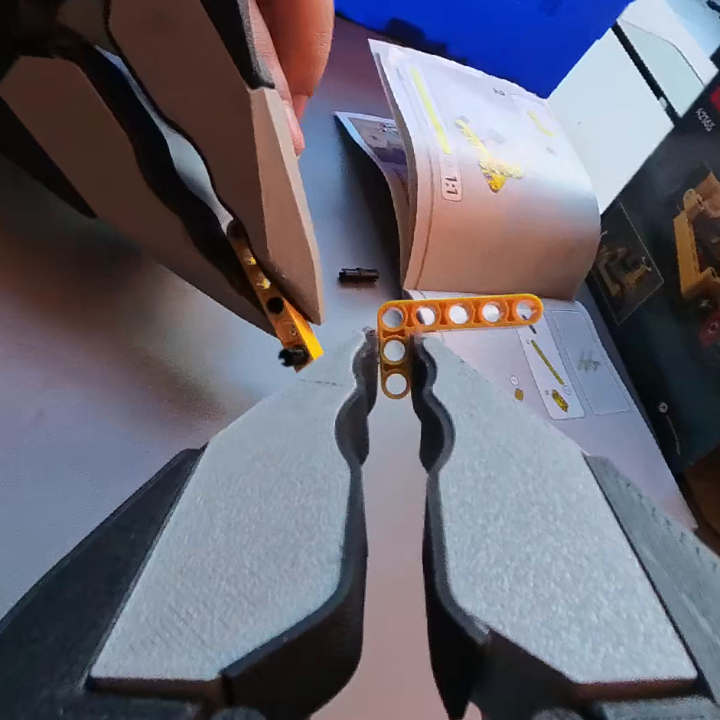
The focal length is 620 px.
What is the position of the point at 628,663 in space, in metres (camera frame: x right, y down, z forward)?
(0.029, 0.033, 0.062)

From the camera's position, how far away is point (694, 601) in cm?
6.9

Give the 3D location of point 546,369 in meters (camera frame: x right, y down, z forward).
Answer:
(0.081, 0.005, 0.261)

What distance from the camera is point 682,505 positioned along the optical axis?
0.798ft

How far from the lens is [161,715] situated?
60mm

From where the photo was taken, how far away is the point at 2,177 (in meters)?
0.213

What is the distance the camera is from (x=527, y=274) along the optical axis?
0.913 feet

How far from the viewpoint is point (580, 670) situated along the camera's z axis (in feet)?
0.203

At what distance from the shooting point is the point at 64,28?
178mm

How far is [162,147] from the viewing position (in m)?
0.185

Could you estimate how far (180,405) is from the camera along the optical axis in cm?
18.9

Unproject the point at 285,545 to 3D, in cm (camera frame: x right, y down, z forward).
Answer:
(-0.9, 2.4, 7.9)
